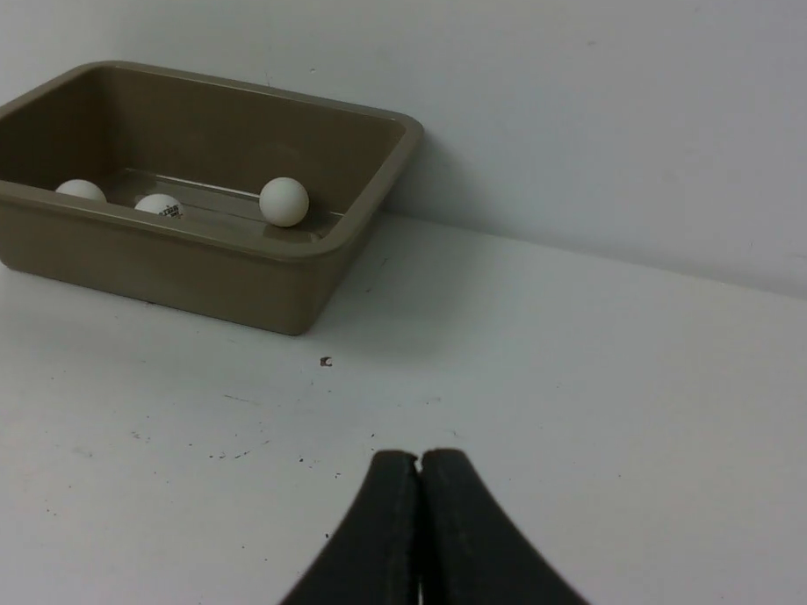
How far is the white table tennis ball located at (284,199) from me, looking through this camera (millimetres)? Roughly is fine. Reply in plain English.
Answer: The depth is 638 mm.
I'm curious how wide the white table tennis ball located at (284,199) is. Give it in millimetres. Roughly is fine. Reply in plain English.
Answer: Maybe 39 mm.
